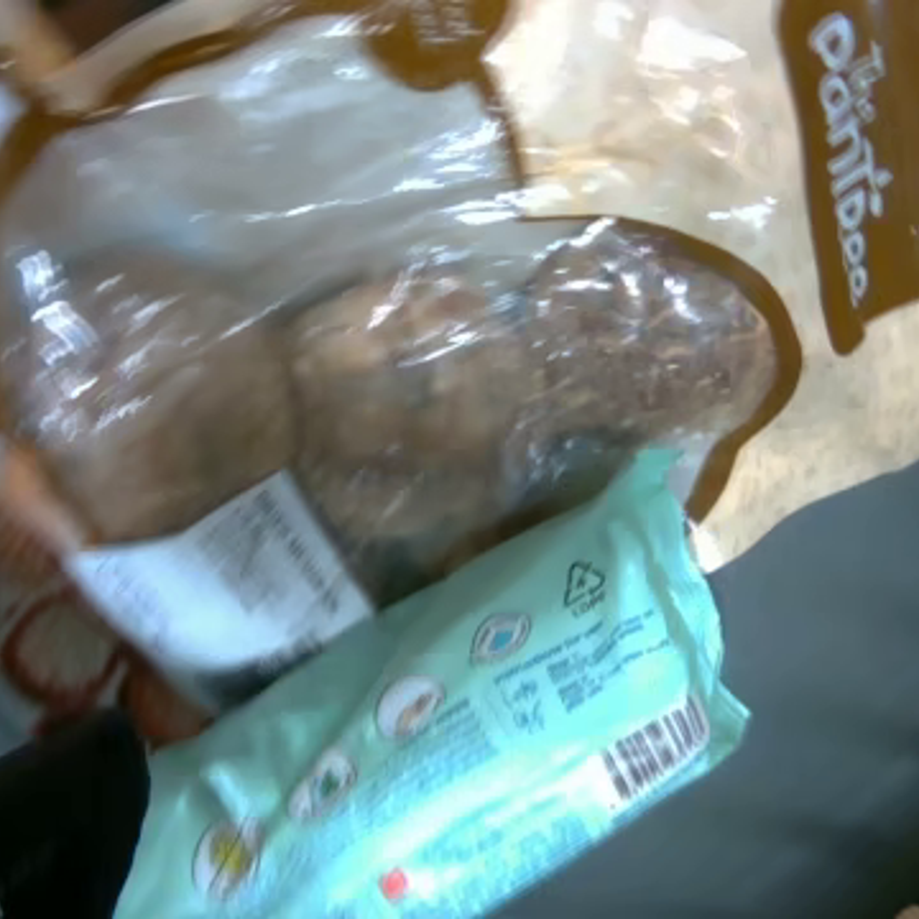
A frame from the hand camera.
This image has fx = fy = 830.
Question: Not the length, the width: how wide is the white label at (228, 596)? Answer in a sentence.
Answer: The white label at (228, 596) measures 3.7cm across.

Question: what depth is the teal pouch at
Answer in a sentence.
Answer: From the viewpoint of this photo, the teal pouch is 13.6cm away.

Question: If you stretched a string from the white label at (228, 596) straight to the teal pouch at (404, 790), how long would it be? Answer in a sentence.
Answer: From the white label at (228, 596) to the teal pouch at (404, 790) it is 4.4cm.

